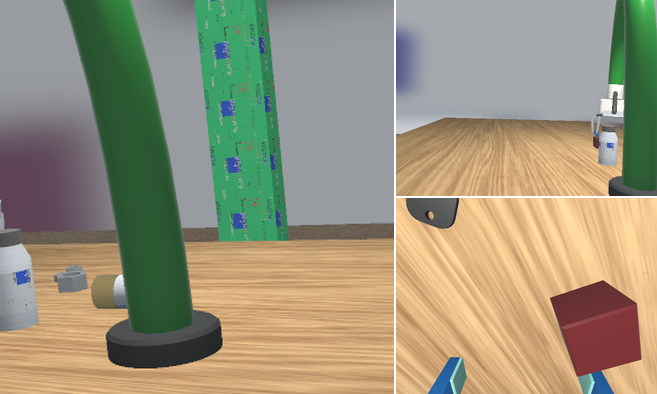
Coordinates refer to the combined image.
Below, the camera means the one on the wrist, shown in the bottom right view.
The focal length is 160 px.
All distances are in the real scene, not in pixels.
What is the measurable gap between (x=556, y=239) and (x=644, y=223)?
0.153 feet

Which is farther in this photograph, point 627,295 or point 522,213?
point 627,295

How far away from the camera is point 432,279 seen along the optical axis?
9.4cm

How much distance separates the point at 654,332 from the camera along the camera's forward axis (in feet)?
0.38

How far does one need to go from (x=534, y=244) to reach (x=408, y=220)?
6.4 centimetres

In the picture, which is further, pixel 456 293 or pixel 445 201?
pixel 456 293

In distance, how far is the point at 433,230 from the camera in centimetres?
8.4

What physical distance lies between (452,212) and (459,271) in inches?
1.17

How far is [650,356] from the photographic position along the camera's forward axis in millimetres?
123

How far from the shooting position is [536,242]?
88 millimetres

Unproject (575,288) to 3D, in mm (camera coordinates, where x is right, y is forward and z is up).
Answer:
(30, 99, 4)

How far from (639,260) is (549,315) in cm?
6.1

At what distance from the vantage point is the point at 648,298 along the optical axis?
0.339ft

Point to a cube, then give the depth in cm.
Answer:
[598, 327], 7.1 cm

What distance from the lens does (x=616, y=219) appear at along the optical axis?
84mm

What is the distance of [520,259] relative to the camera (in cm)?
9.1

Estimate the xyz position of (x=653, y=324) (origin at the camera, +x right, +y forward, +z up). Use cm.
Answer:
(8.7, 11.2, -2.0)
